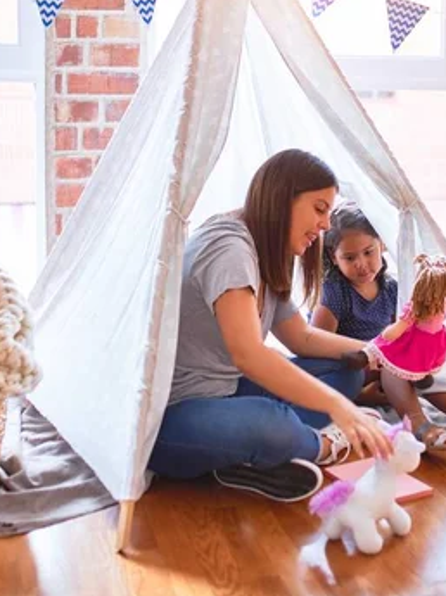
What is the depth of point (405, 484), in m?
2.365
